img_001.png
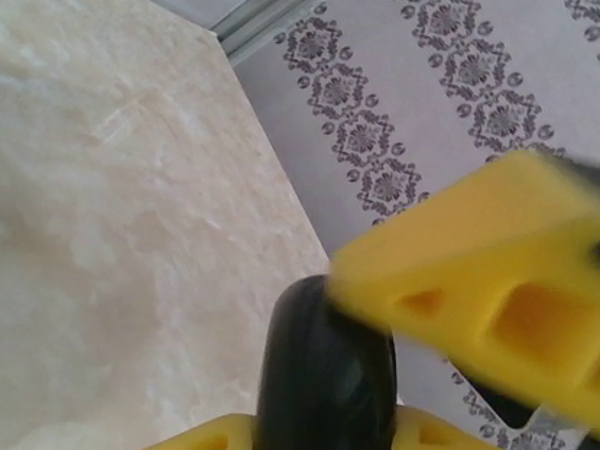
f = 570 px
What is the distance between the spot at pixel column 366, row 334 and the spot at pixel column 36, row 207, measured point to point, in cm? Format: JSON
{"estimate_cm": 22.2}
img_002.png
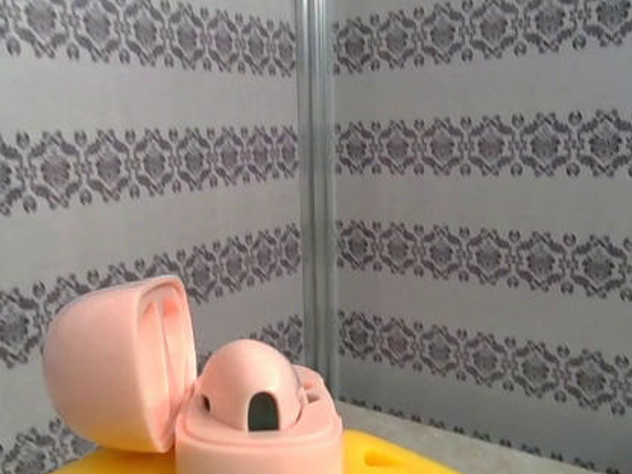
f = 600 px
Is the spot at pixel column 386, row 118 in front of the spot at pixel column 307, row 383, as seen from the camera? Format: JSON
{"estimate": false}
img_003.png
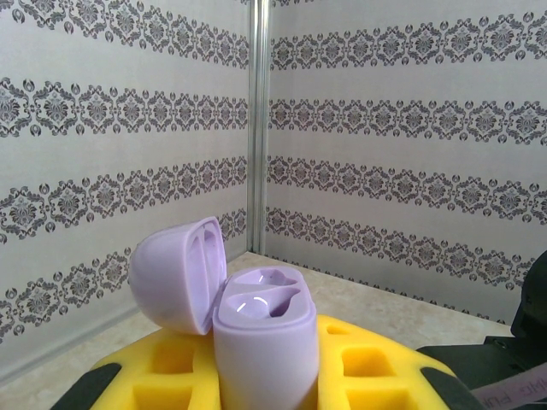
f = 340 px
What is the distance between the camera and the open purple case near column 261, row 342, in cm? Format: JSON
{"estimate_cm": 5.7}
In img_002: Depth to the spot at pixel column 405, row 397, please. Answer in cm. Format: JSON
{"estimate_cm": 84.3}
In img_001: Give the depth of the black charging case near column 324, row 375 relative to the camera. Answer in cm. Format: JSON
{"estimate_cm": 7.6}
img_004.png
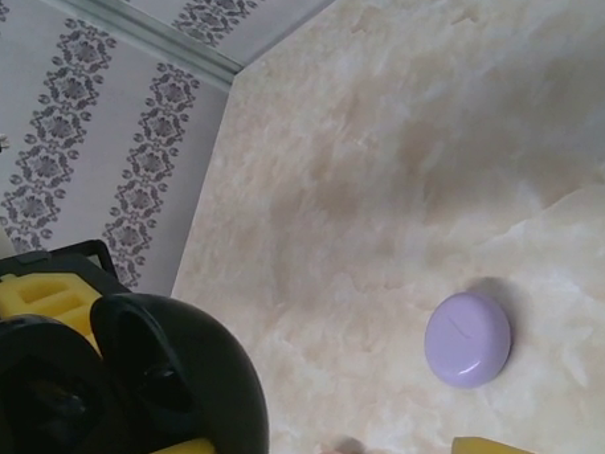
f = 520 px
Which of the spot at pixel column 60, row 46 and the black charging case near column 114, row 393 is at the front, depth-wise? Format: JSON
{"estimate": "black charging case near column 114, row 393"}
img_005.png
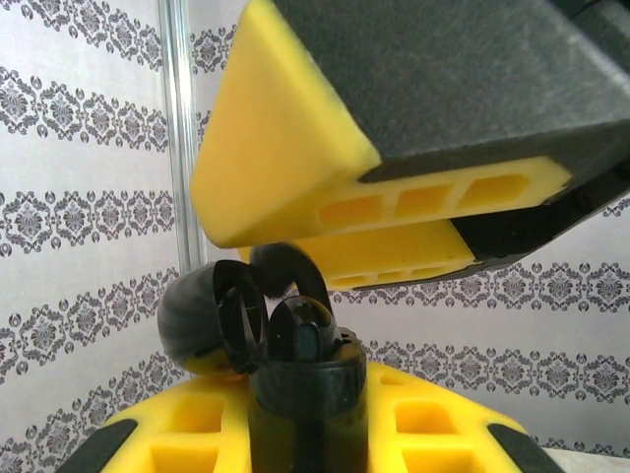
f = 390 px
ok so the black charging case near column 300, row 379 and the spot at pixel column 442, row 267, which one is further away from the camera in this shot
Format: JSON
{"estimate": "spot at pixel column 442, row 267"}
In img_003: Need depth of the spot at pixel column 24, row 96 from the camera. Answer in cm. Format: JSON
{"estimate_cm": 42.1}
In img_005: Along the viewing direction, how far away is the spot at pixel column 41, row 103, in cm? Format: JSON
{"estimate_cm": 45.8}
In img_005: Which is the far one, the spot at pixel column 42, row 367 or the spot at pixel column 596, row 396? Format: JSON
{"estimate": "spot at pixel column 596, row 396"}
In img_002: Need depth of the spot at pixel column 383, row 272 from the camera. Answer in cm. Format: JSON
{"estimate_cm": 83.3}
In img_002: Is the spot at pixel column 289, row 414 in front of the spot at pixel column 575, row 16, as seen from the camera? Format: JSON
{"estimate": true}
